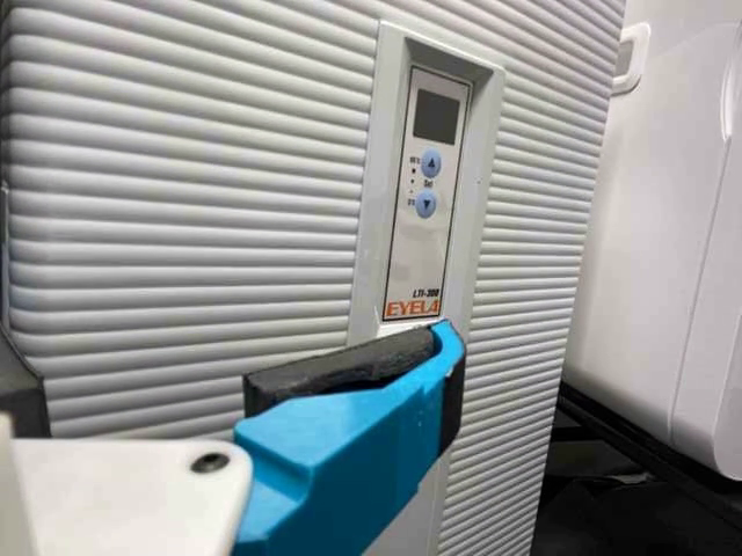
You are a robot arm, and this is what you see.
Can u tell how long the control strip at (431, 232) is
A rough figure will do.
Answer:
Around 11 centimeters long.
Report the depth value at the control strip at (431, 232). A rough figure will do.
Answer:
Around 25 centimeters.
